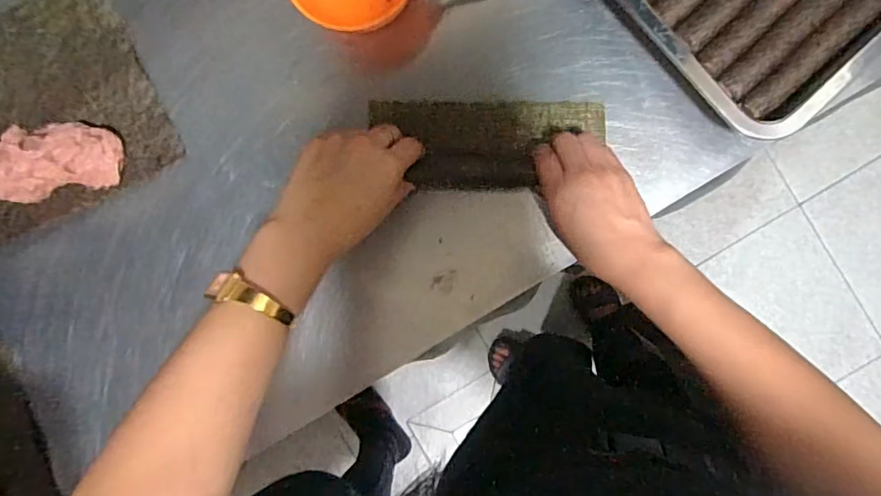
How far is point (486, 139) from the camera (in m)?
0.471
